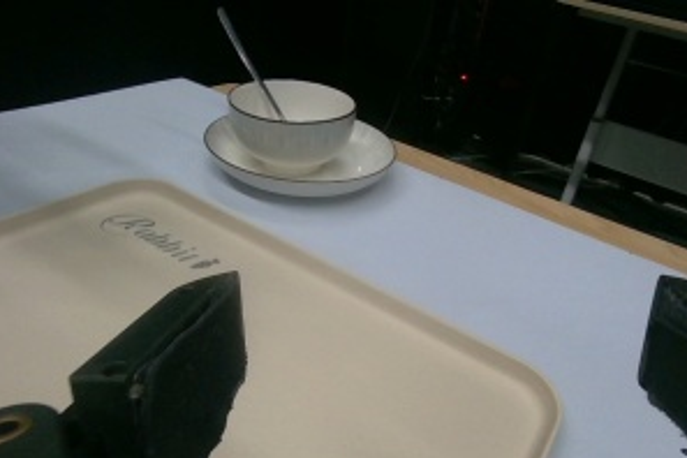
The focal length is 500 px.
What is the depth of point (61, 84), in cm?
82.9
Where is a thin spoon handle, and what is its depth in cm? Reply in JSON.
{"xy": [264, 89], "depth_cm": 48.0}
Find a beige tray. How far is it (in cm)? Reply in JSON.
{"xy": [380, 454], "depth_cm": 25.3}
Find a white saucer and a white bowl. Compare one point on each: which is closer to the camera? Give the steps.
White saucer: pixel (355, 170), depth ≈ 48.1 cm
White bowl: pixel (297, 144), depth ≈ 42.5 cm
Comparison: 42.5 < 48.1
Closer to the camera: white bowl
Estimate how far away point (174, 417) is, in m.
0.070
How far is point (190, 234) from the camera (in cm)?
38.1
